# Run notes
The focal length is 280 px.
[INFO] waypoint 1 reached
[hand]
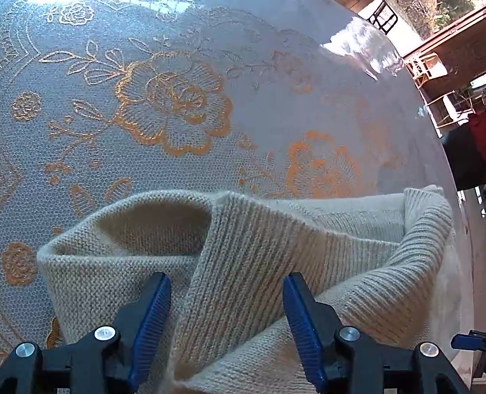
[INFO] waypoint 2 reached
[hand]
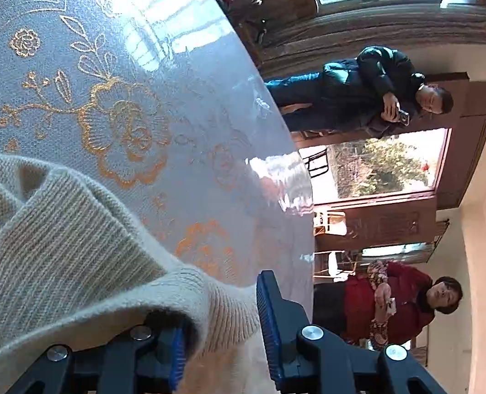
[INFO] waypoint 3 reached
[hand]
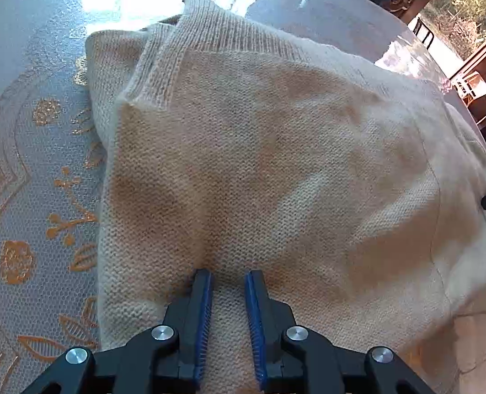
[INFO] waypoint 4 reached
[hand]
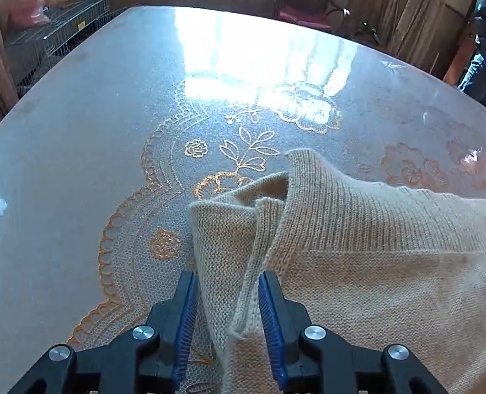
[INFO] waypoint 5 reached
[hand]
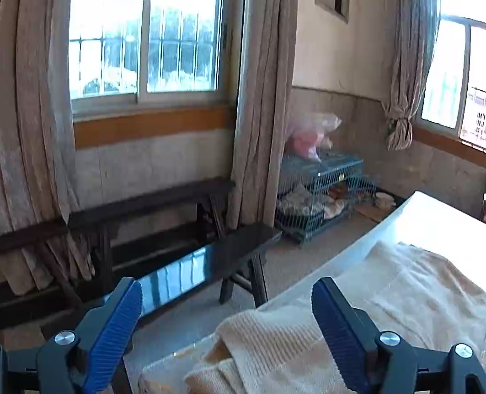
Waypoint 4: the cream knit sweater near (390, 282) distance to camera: 5.8 inches
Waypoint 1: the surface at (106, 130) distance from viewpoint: 5.8 inches
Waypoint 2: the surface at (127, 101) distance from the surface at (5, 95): 3.9 inches
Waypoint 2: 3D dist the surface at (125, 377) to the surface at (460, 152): 152.3 inches
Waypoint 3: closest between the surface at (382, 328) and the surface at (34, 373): the surface at (34, 373)
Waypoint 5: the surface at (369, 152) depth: 102.3 inches
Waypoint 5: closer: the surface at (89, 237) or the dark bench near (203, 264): the dark bench near (203, 264)
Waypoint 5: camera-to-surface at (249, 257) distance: 37.9 inches
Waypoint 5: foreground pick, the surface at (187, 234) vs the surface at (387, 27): the surface at (187, 234)
